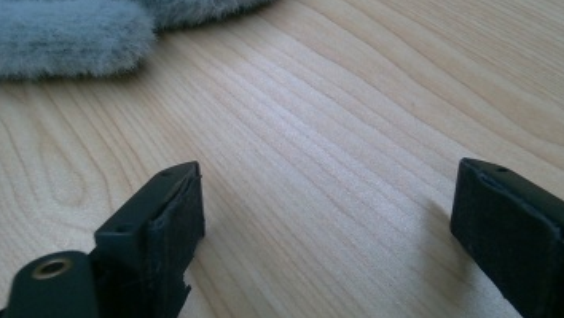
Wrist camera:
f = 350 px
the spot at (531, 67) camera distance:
13.1 centimeters
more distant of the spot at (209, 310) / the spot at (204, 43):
the spot at (204, 43)
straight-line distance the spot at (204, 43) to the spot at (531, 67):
13.2 centimeters
